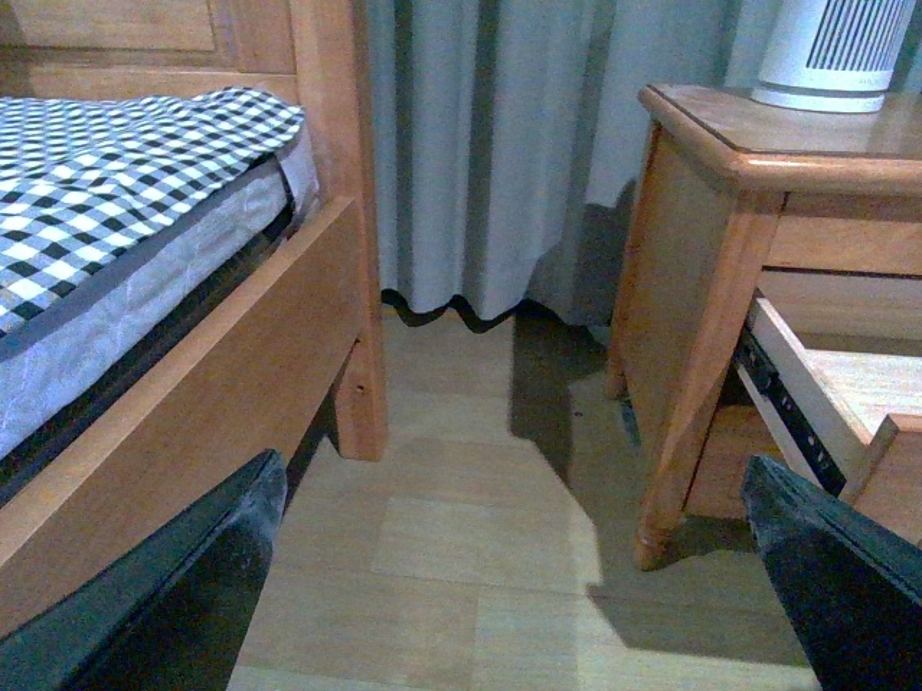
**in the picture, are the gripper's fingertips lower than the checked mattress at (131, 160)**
Yes.

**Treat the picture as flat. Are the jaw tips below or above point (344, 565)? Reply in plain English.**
The jaw tips appear above point (344, 565) in the picture.

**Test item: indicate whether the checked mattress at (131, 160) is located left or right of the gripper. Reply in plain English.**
I'm going with left.

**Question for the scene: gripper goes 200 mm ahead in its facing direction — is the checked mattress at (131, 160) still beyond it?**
yes

